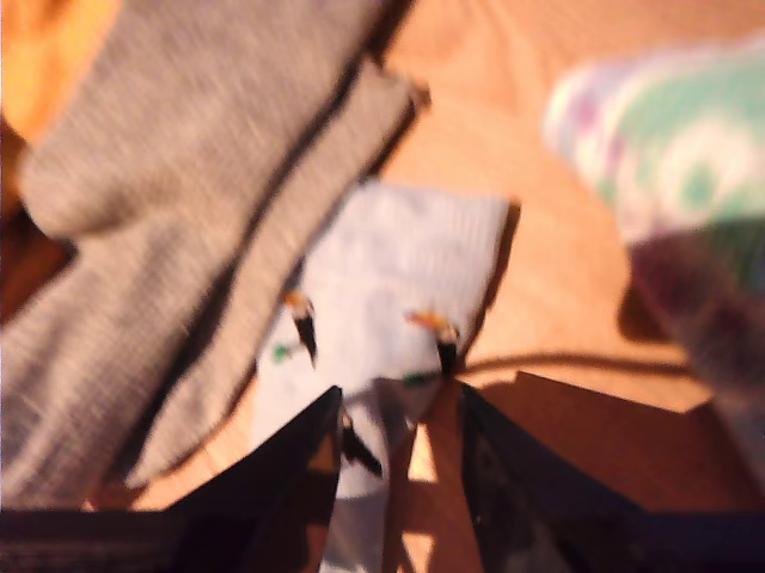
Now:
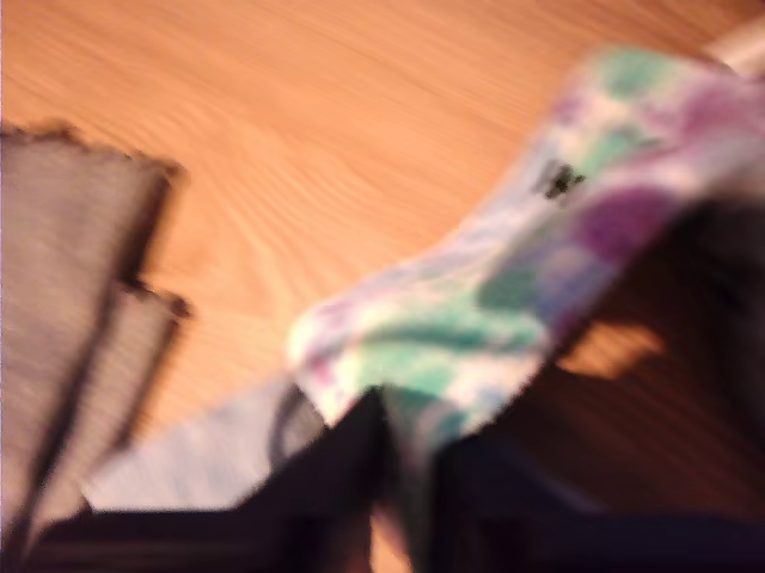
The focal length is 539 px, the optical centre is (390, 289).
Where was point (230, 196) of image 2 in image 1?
out of view
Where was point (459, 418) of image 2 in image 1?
moved
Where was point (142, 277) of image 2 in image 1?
[384, 54]
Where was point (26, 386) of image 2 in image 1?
[261, 137]
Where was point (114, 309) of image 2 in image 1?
[353, 80]
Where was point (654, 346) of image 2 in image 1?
out of view
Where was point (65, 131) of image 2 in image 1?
out of view
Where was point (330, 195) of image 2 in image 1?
out of view
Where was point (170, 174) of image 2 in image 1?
out of view
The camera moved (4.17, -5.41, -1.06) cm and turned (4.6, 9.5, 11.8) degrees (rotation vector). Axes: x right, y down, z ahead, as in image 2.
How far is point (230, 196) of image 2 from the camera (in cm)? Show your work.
In image 1: out of view, so can't triangulate
Depth ≈ 19.4 cm
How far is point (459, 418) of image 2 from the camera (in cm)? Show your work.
In image 1: it moved, so can't triangulate
Depth ≈ 10.0 cm
